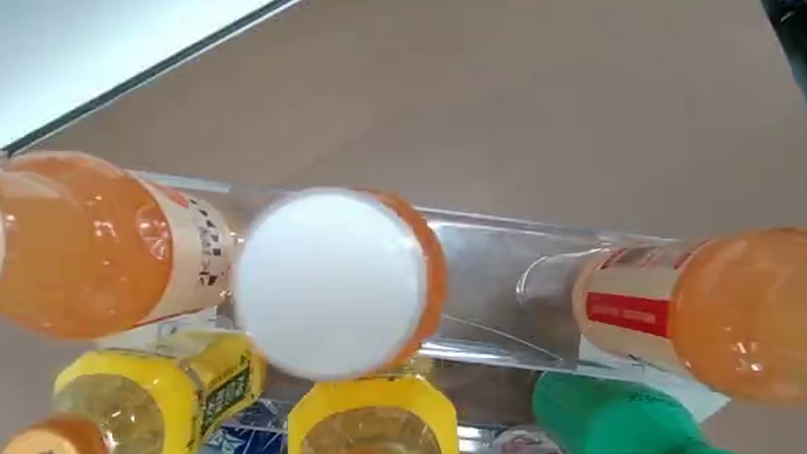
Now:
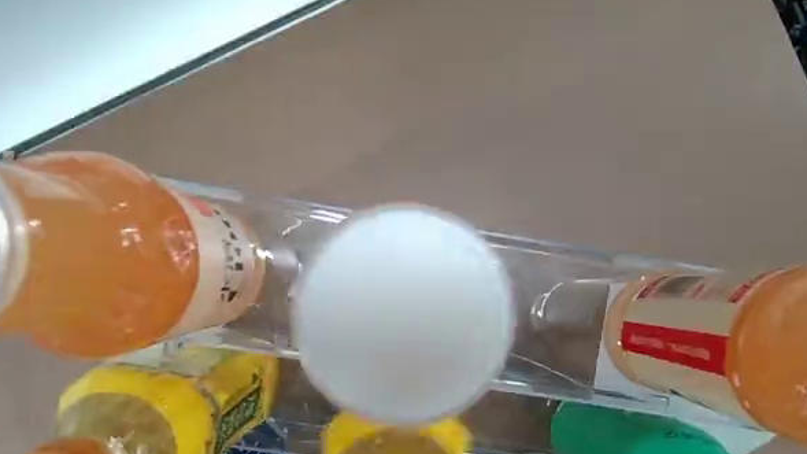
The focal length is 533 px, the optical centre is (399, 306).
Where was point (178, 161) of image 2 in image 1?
[166, 153]
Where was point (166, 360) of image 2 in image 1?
[161, 344]
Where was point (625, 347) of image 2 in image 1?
[589, 317]
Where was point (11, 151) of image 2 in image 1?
[5, 151]
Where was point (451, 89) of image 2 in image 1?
[430, 72]
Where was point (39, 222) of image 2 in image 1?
[13, 218]
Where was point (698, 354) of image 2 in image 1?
[646, 319]
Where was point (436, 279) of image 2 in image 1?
[351, 253]
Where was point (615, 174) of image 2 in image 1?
[594, 150]
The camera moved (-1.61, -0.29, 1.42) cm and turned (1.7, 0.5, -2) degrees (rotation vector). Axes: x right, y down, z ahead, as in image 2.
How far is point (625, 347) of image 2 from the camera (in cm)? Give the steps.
Same point in image 1: (589, 317)
Lens distortion: small
Without the rotation = (589, 317) rotated by (-1.7, -0.5, 2) degrees = (583, 339)
Shift in x = 583 − 625 = -42 px
Pixels from centre = 583 − 399 = 184 px
Depth = (focal length × move right − pixels from centre × move ahead) ÷ shift = (533 × (-1.61) − 184 × 1.42) ÷ (-42) = (-858.13 − 261.28) ÷ (-42) = -1119.41 ÷ (-42) = 26.7 cm
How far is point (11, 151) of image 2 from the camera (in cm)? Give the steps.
Same point in image 1: (5, 151)
Lens distortion: small
Without the rotation = (5, 151) rotated by (-1.7, -0.5, 2) degrees = (7, 153)
Shift in x = 7 − 11 = -4 px, too small to triangulate
Estimated depth ≈ 45.6 cm
